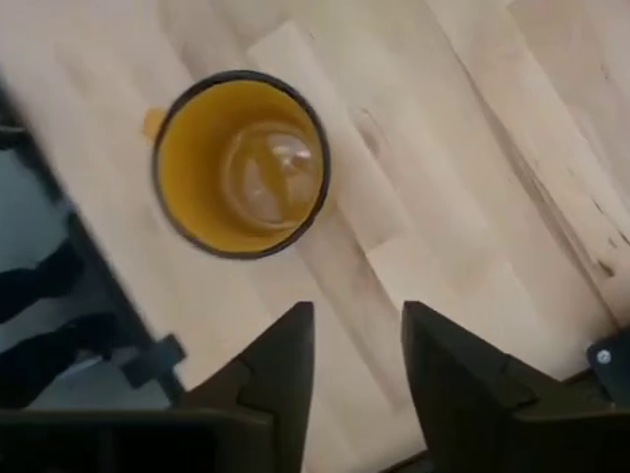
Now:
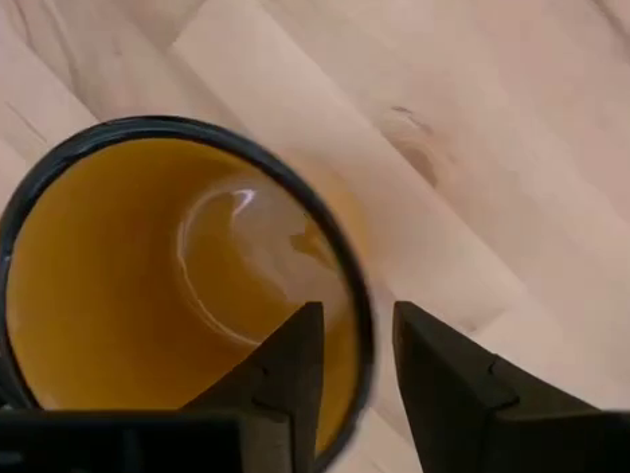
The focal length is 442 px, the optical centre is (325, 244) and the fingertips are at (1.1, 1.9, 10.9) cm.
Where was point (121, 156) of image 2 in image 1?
[235, 91]
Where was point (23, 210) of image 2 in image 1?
[180, 104]
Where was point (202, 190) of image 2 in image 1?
[252, 127]
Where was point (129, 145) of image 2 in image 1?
[245, 83]
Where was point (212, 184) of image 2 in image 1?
[255, 123]
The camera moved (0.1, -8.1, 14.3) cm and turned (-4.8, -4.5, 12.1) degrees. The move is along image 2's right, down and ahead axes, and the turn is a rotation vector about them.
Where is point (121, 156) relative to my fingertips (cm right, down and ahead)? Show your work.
Match in image 1: (235, 91)
Lens distortion: small
Without the rotation = (235, 91) rotated by (4.8, 4.5, -12.1) degrees = (234, 71)
Parallax in x = 234 - 121 = 113 px
Pixels from centre = 234 - 325 = -91 px
Depth = (focal length · move right - pixels from centre · move ahead) / parallax = (442 · 0.1 - (-91) · 14.3) / 113 = (44.2 - (-1301.3)) / 113 = 1345.5 / 113 = 11.9 cm
Right of the camera = (x - centre x) · depth / focal length = (121 - 325) · 11.9 / 442 = -5.5 cm
Down from the camera = (y - centre y) · depth / focal length = (156 - 244) · 11.9 / 442 = -2.4 cm
Offset = (right, down, depth) - fingertips = (-5.5, -2.4, 11.9) - (1.1, 1.9, 10.9) = (-6.6, -4.3, 1.0) cm
Between the fingers? no
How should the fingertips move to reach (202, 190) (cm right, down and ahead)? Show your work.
Match in image 1: (252, 127)
Lens distortion: small
Without the rotation = (252, 127) rotated by (4.8, 4.5, -12.1) degrees = (259, 103)
Parallax in y = 103 - 190 = -87 px
Pixels from centre = 103 - 244 = -141 px
Depth = (focal length · move down - pixels from centre · move ahead) / parallax = (442 · (-8.1) - (-141) · 14.3) / (-87) = (-3580.2 - (-2016.3)) / (-87) = -1563.9 / (-87) = 18.0 cm
Right of the camera = (x - centre x) · depth / focal length = (202 - 325) · 18.0 / 442 = -5.0 cm
Down from the camera = (y - centre y) · depth / focal length = (190 - 244) · 18.0 / 442 = -2.2 cm
Offset = (right, down, depth) - fingertips = (-5.0, -2.2, 18.0) - (1.1, 1.9, 10.9) = (-6.1, -4.1, 7.1) cm
Between the fingers? no
